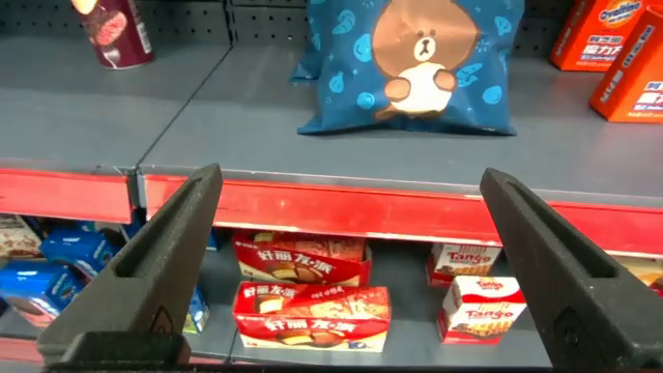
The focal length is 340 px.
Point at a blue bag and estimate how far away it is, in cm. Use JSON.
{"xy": [415, 52], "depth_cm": 29.3}
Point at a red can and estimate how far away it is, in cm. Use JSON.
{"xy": [114, 25], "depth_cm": 39.7}
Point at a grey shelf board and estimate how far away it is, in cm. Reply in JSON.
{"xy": [583, 159], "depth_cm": 30.0}
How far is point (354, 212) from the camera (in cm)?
27.6
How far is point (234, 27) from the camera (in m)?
0.483
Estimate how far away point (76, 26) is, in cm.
49.3
